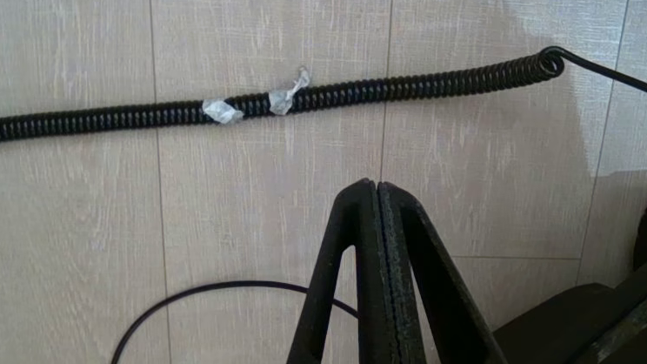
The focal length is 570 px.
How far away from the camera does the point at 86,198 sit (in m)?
0.524

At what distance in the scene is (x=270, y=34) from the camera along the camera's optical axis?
486 millimetres

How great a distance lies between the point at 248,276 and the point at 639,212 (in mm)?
379

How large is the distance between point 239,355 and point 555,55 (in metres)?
0.405

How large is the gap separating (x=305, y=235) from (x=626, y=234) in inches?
12.13

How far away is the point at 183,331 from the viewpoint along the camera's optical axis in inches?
22.14

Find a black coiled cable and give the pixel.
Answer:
(256, 104)

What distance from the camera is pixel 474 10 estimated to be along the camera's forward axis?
0.483m

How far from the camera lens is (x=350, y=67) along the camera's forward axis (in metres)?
0.495

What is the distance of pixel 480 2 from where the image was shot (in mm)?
481

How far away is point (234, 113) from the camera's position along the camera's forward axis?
495 mm

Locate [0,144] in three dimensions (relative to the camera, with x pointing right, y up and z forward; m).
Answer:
(-0.289, 0.032, 0.508)

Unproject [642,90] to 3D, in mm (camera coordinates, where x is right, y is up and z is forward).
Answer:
(280, 80, 501)

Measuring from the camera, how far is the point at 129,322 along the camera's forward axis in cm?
56.0

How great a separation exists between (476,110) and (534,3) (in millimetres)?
97
